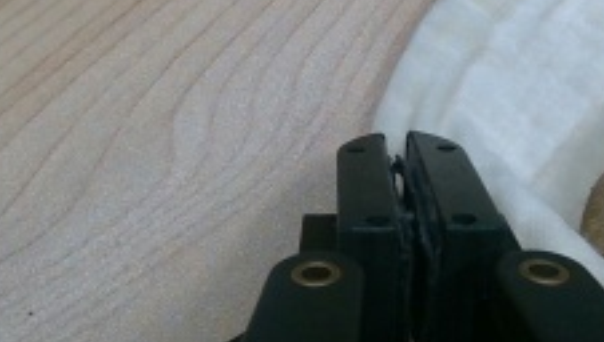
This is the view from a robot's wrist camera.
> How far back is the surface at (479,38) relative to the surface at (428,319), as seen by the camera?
32 millimeters
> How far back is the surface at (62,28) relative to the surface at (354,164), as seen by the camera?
37 millimeters
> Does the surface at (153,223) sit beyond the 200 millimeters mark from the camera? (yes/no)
no
